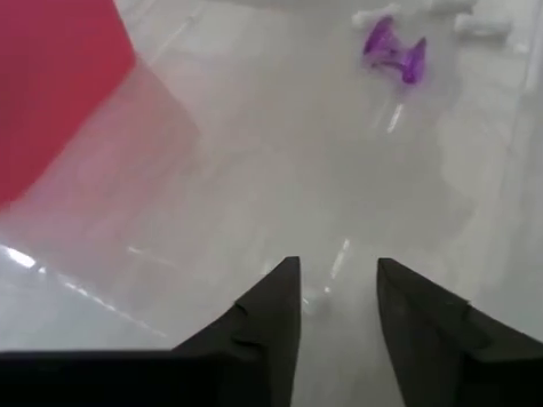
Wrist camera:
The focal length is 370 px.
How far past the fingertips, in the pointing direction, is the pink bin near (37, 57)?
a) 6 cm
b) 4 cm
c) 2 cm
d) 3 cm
a
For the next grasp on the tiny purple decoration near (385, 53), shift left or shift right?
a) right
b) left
a
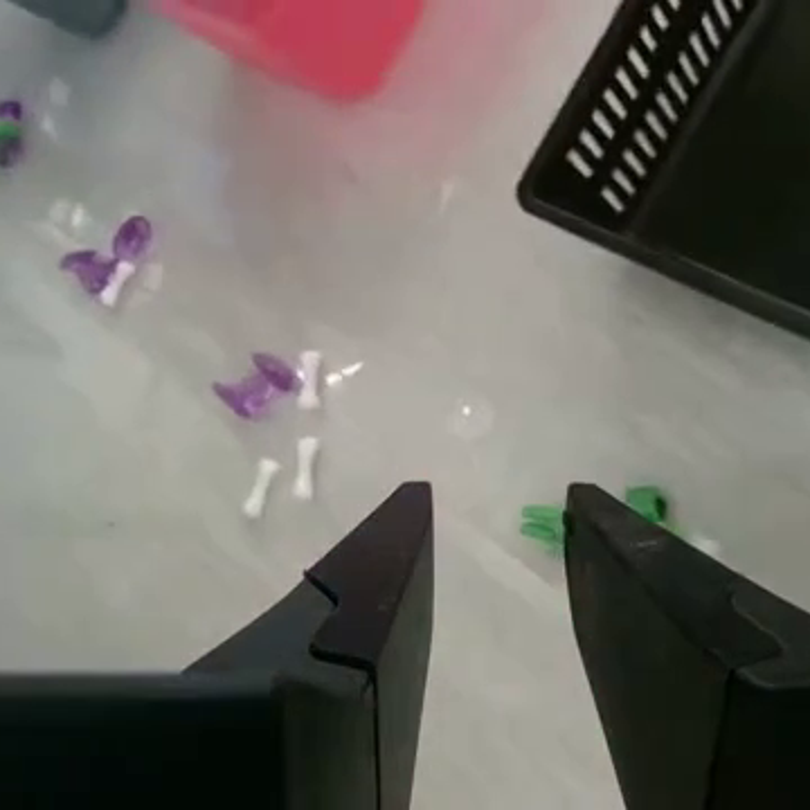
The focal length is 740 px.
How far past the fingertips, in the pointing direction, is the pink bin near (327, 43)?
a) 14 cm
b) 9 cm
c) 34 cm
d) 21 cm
d
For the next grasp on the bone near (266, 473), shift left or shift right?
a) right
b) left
b
